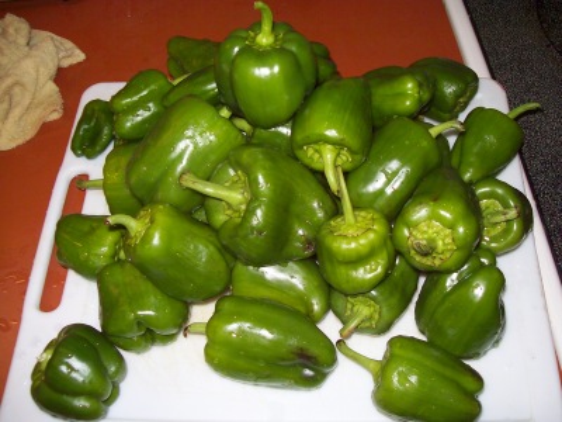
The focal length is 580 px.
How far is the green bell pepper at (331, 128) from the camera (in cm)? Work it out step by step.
Edges: (336, 78), (337, 195)
Actual size ~ 10.2 cm
Size in pixels = sqrt((337 - 336)**2 + (195 - 78)**2) = 117 px
Depth = focal length * actual size / size in pixels = 580 * 10.2 / 117 = 50.6 cm
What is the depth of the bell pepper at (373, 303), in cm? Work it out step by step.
Edges: (337, 317), (418, 274)
Actual size ~ 7.8 cm
Size in pixels = sqrt((418 - 337)**2 + (317 - 274)**2) = 92 px
Depth = focal length * actual size / size in pixels = 580 * 7.8 / 92 = 49.2 cm
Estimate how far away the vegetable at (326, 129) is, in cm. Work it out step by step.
Edges: (337, 78), (337, 196)
Actual size ~ 10.2 cm
Size in pixels = 196 - 78 = 118 px
Depth = focal length * actual size / size in pixels = 580 * 10.2 / 118 = 50.1 cm
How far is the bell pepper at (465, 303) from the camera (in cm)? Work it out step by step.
Edges: (476, 249), (476, 357)
Actual size ~ 9.3 cm
Size in pixels = 357 - 249 = 108 px
Depth = focal length * actual size / size in pixels = 580 * 9.3 / 108 = 49.9 cm
